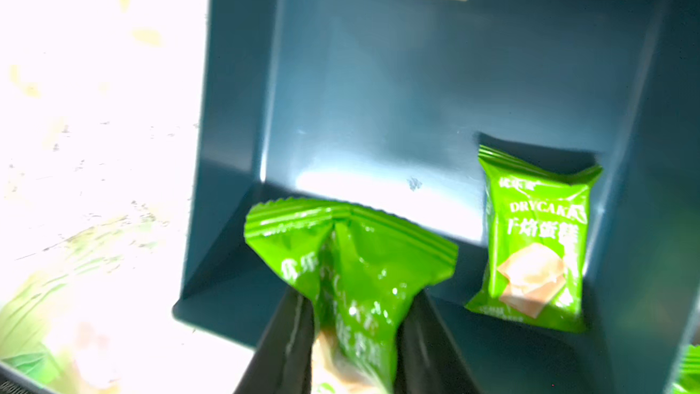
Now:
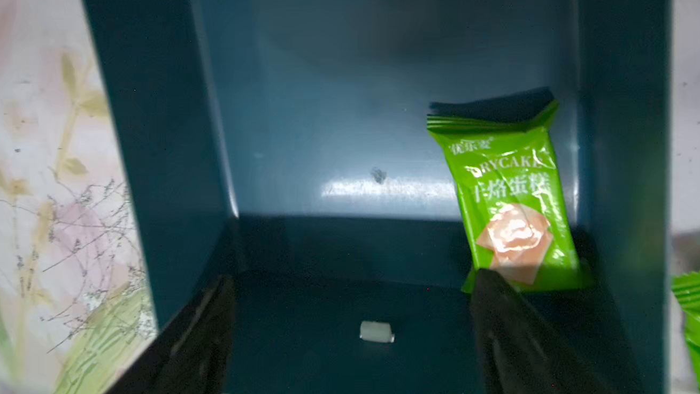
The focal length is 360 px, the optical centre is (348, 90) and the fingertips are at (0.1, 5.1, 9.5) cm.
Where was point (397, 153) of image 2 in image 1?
[438, 169]
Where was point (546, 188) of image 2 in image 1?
[573, 239]
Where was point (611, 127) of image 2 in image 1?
[645, 204]
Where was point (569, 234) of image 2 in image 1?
[580, 284]
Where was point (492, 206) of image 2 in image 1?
[520, 241]
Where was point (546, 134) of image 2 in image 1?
[587, 193]
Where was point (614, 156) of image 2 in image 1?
[638, 228]
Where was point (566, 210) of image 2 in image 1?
[583, 262]
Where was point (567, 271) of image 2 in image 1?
[568, 315]
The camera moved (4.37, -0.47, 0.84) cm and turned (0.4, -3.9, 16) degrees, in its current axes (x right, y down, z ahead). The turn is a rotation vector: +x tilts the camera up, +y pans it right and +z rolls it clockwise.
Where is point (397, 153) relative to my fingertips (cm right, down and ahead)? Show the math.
Same point in image 1: (438, 169)
Lens distortion: small
With the camera's turn undone = (438, 169) rotated by (-0.4, 3.9, -16) degrees = (484, 141)
Parallax in x = 484 − 397 = 87 px
Pixels from centre = 484 − 348 = 136 px
Depth = (focal length × move right − pixels from centre × move ahead) ÷ parallax = (360 × 4.37 − 136 × 0.84) ÷ 87 = (1573.2 − 114.24) ÷ 87 = 1458.96 ÷ 87 = 16.8 cm
Right of the camera = (x − centre x) × depth ÷ focal length = (397 − 348) × 16.8 ÷ 360 = 2.3 cm
Down from the camera = (y − centre y) × depth ÷ focal length = (153 − 90) × 16.8 ÷ 360 = 2.9 cm
From the fingertips = (right, down, depth) − fingertips = (2.3, 2.9, 16.8) − (0.1, 5.1, 9.5) = (2.2, -2.2, 7.3) cm
Between the fingers? no
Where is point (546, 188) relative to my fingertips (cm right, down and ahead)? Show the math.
Same point in image 1: (573, 239)
Lens distortion: small
With the camera's turn undone = (573, 239) rotated by (-0.4, 3.9, -16) degrees = (644, 175)
Parallax in x = 644 − 546 = 98 px
Pixels from centre = 644 − 348 = 296 px
Depth = (focal length × move right − pixels from centre × move ahead) ÷ parallax = (360 × 4.37 − 296 × 0.84) ÷ 98 = (1573.2 − 248.64) ÷ 98 = 1324.56 ÷ 98 = 13.5 cm
Right of the camera ≈ 7.4 cm
Down from the camera ≈ 3.5 cm
From the fingertips = (right, down, depth) − fingertips = (7.4, 3.5, 13.5) − (0.1, 5.1, 9.5) = (7.3, -1.6, 4.0) cm
Between the fingers? no
